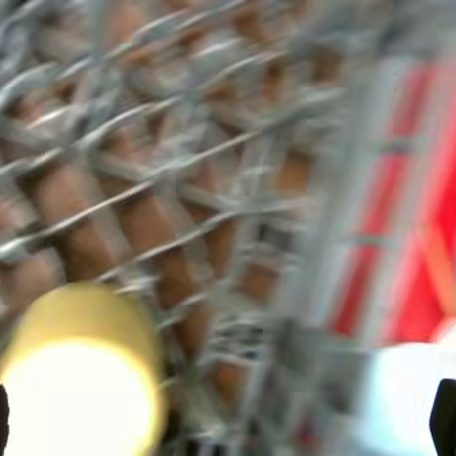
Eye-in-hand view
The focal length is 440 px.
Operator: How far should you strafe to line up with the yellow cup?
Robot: About 50 mm left, I think.
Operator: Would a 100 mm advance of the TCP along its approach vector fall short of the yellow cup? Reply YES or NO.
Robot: NO
